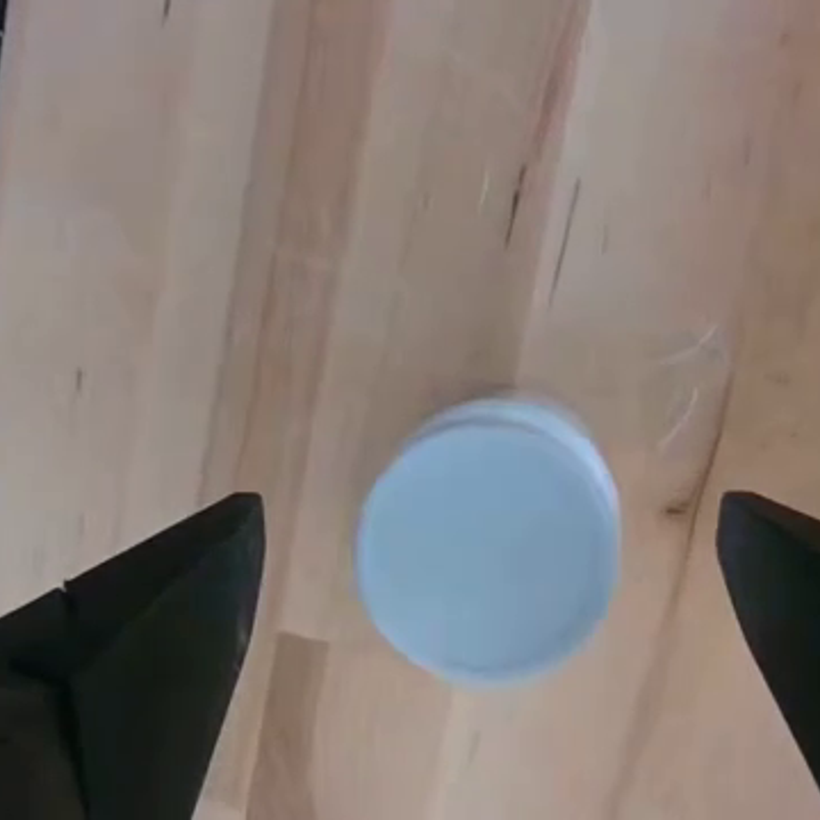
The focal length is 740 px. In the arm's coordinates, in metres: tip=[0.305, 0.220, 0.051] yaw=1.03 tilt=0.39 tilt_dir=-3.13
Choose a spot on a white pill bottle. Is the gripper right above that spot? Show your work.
White pill bottle: at (488, 538)
Where the gripper would land: (513, 533)
Gap right in the image ~ -0.002 m
Gap up in the image ~ 0.001 m
Image right, in the arm's axes = (cos(yaw), sin(yaw)) = (cos(1.03), sin(1.03)) = (0.515, 0.857)
Image up, in the arm's axes = (-sin(yaw), cos(yaw)) = (-0.857, 0.515)
Move = gap right * image right + gap up * image up = -0.002 * (0.515, 0.857) + 0.001 * (-0.857, 0.515) = (-0.002, -0.001) m
Goal = tip + move = (0.305, 0.220) + (-0.002, -0.001) = (0.303, 0.219) m
Distance to move = sqrt((-0.002)**2 + (-0.001)**2) = 0.002 m
Lined up (within 0.02 m)? 0.002 < 0.02, so yes
